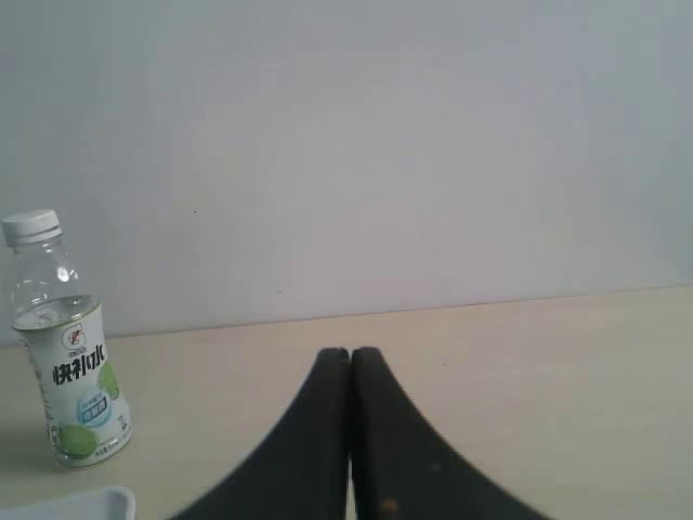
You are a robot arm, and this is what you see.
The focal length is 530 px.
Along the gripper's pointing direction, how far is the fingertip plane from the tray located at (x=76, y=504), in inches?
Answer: approximately 8.9 inches
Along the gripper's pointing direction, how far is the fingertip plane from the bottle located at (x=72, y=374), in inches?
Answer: approximately 11.3 inches
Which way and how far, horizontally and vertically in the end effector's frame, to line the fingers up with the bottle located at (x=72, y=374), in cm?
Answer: left by 22.8 centimeters / down by 18.9 centimeters
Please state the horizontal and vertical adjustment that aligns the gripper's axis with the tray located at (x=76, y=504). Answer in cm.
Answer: left by 21.1 centimeters / down by 26.9 centimeters
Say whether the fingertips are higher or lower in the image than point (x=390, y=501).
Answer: higher
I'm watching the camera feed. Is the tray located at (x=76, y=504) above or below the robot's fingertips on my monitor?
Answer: below
